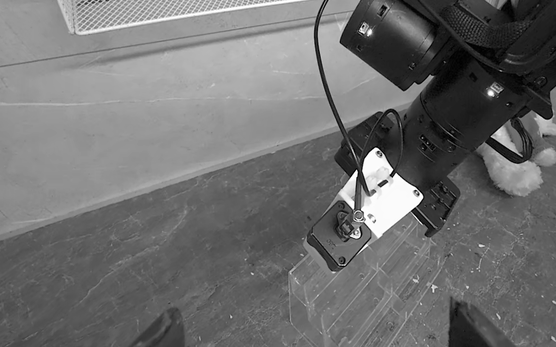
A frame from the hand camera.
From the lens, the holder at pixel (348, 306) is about 44 centimetres away.
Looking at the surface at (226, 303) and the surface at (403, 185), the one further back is the surface at (226, 303).
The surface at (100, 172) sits 59 centimetres from the camera.
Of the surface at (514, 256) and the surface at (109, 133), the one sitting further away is the surface at (109, 133).
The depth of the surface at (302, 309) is 43 centimetres.
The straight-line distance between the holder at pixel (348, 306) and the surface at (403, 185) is 24 centimetres.
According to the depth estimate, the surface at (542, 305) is 42 centimetres from the camera.
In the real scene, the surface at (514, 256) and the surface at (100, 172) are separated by 66 centimetres, point to point.
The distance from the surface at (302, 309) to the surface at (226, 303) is 10 centimetres.
